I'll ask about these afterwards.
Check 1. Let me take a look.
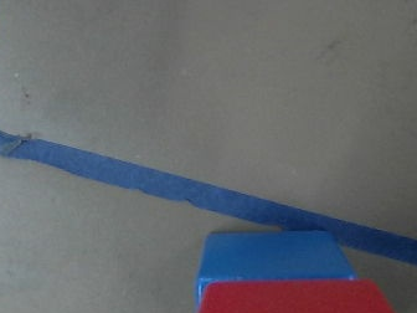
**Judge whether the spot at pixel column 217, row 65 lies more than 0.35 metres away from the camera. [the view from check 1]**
No.

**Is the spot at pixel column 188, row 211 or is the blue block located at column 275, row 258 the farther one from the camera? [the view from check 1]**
I think the spot at pixel column 188, row 211.

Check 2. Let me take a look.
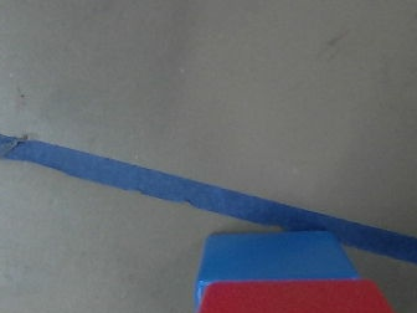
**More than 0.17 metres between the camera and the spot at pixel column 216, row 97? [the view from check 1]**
Yes.

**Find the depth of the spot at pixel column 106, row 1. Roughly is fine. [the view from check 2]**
The depth is 0.21 metres.

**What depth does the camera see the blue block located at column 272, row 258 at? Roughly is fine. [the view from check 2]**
It's roughly 0.19 metres from the lens.

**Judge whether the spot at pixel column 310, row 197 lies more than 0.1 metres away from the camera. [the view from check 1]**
Yes.

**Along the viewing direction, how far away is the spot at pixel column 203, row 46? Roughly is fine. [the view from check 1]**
The camera is 0.21 metres from the spot at pixel column 203, row 46.

